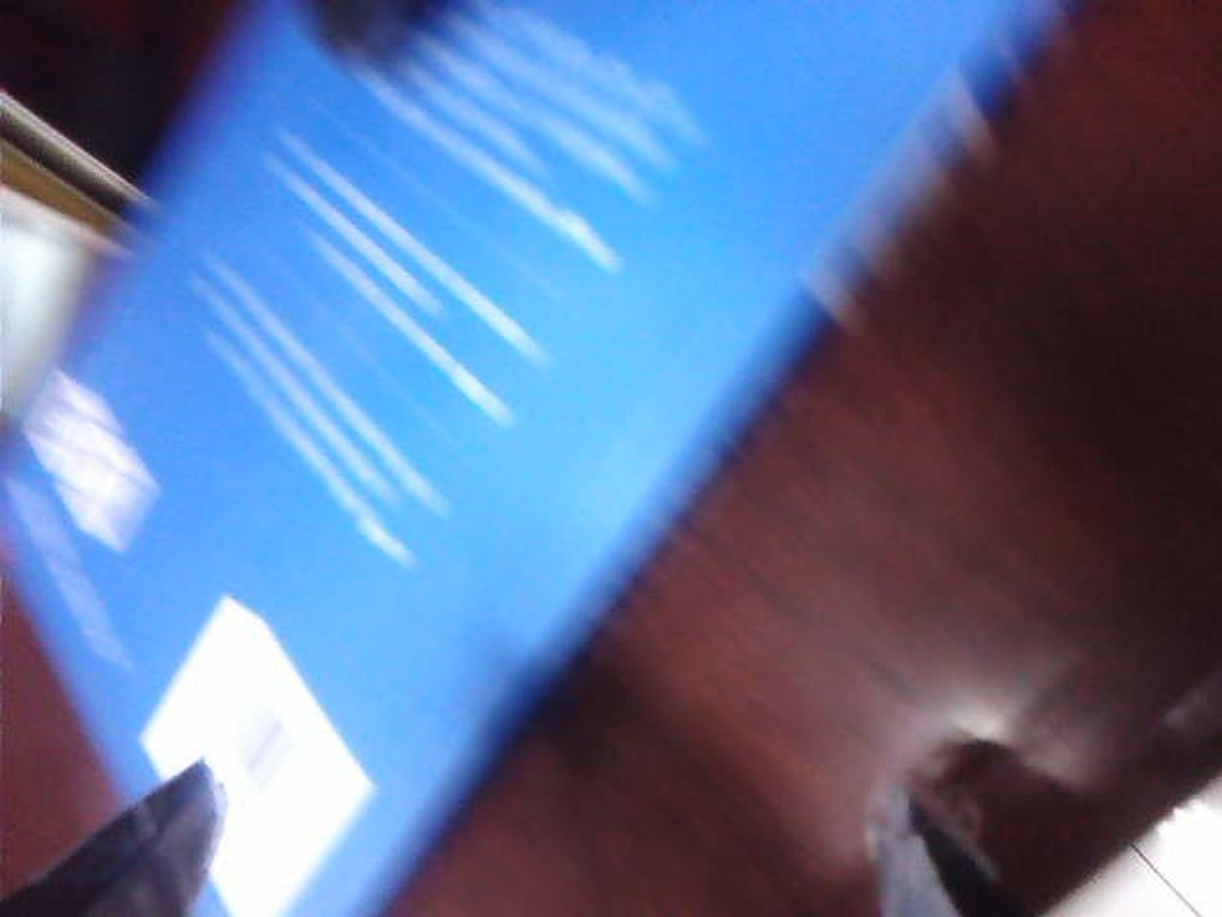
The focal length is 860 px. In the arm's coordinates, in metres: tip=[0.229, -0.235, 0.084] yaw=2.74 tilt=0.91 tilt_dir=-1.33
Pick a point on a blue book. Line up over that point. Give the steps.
Blue book: pixel (480, 383)
Going straight down, the gripper lands at: (777, 754)
Offset right in the picture ≈ -0.055 m
Offset up in the picture ≈ 0.065 m
Picture right, in the arm's axes = (cos(yaw), sin(yaw)) = (cos(2.74), sin(2.74)) = (-0.920, 0.391)
Picture up, in the arm's axes = (-sin(yaw), cos(yaw)) = (-0.391, -0.920)
Move = offset right × picture right + offset up × picture up = -0.055 × (-0.920, 0.391) + 0.065 × (-0.391, -0.920) = (0.025, -0.081) m
New position = tip + move = (0.229, -0.235) + (0.025, -0.081) = (0.254, -0.316) m
Distance to move = √(0.025² + (-0.081)²) = 0.085 m
Already lined up (within 0.02 m)? 0.085 ≥ 0.02, so no
